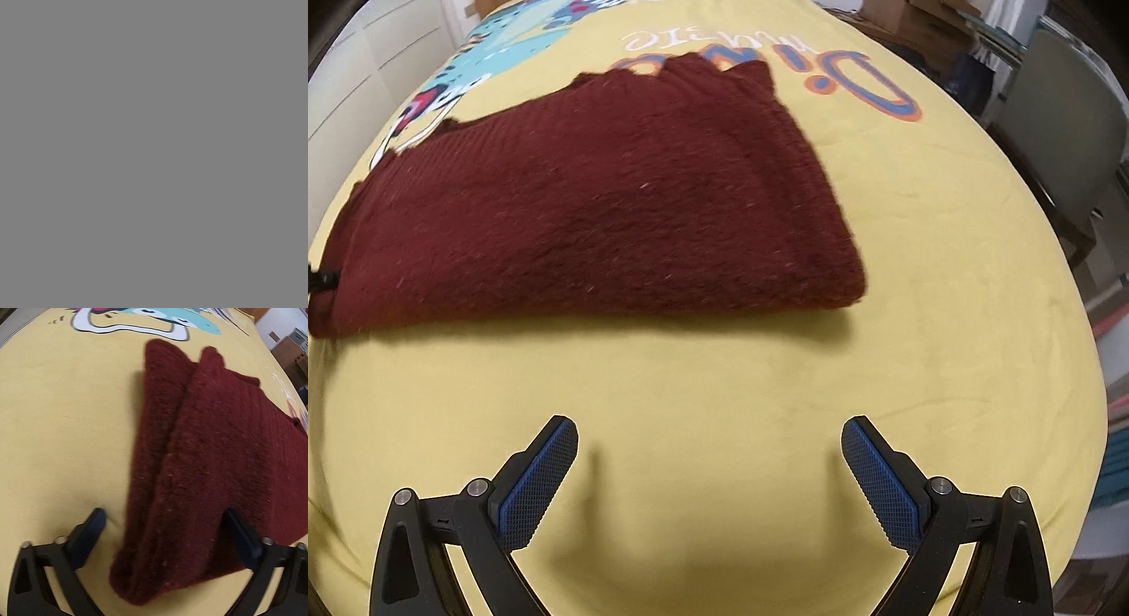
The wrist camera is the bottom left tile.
Estimate how far from the lens the spot at pixel (x=236, y=364) is. Use millimetres. Roughly is fine. Reply in plain English.

The depth of the spot at pixel (x=236, y=364) is 192 millimeters.

the depth at the dark red knitted garment at (x=222, y=455) (millimetres)? Roughly is fine. Reply in plain English.

In this image, the depth of the dark red knitted garment at (x=222, y=455) is roughly 105 millimeters.

How far do you reckon the dark red knitted garment at (x=222, y=455) is from the yellow printed cloth at (x=55, y=426) (millimetres)? Roughly is fine. Reply in plain English.

Between the dark red knitted garment at (x=222, y=455) and the yellow printed cloth at (x=55, y=426), the distance is 133 millimeters.

Estimate depth: the spot at pixel (x=60, y=397). Use millimetres. Roughly is fine. Reply in plain English.

Along the camera's viewing axis, the spot at pixel (x=60, y=397) is 101 millimeters out.

I want the one farther from the camera, the spot at pixel (x=249, y=500) or the spot at pixel (x=205, y=576). Reply in plain English.

Of the spot at pixel (x=249, y=500) and the spot at pixel (x=205, y=576), the more remote from the camera is the spot at pixel (x=249, y=500).

Camera-to-yellow printed cloth at (x=55, y=426) range (millimetres)? Roughly is fine. Reply in plain English.

The estimated depth of the yellow printed cloth at (x=55, y=426) from the camera is 95 millimeters.

please estimate depth for the spot at pixel (x=103, y=445)
Use millimetres. Roughly is fine. Reply in plain English.

From the lens, the spot at pixel (x=103, y=445) is about 100 millimeters away.

